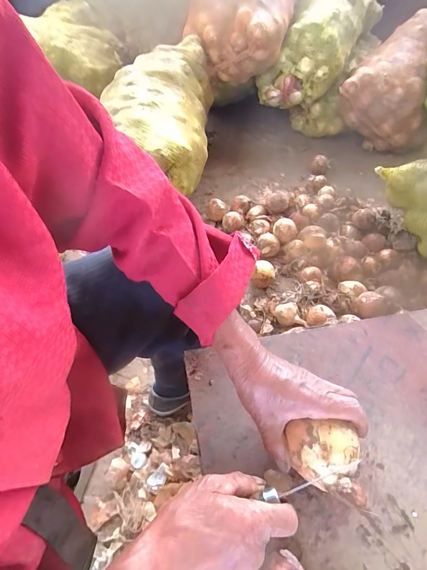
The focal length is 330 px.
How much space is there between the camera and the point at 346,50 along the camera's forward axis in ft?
3.74

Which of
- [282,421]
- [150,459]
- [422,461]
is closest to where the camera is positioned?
[282,421]

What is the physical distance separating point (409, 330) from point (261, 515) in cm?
31.8

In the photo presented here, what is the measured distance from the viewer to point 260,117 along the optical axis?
148.4cm

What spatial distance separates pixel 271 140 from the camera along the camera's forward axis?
134.8 cm

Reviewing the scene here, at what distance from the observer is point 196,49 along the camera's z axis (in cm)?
108.6

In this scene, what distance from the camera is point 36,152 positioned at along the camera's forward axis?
211mm

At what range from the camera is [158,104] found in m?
0.90

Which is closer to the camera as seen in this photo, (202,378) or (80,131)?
(80,131)

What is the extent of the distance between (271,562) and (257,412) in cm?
12.3

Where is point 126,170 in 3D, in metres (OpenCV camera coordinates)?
(-0.074, -0.097, 0.284)

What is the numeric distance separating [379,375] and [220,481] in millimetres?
244

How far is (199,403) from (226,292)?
15.4 cm

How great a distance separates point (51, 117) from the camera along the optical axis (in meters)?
0.21

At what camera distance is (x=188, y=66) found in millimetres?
1028

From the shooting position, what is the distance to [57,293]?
0.725ft

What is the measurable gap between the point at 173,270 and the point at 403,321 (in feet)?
1.08

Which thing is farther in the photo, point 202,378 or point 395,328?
point 395,328

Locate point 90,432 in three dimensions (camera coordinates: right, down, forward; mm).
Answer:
(-123, 148, 333)

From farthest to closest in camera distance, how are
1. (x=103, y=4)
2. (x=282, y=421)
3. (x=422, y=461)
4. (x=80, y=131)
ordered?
(x=103, y=4) → (x=422, y=461) → (x=282, y=421) → (x=80, y=131)

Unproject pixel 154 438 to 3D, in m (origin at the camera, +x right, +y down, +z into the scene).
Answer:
(-0.111, 0.291, 0.632)

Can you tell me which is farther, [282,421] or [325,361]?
[325,361]

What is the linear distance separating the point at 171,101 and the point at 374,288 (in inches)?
29.15
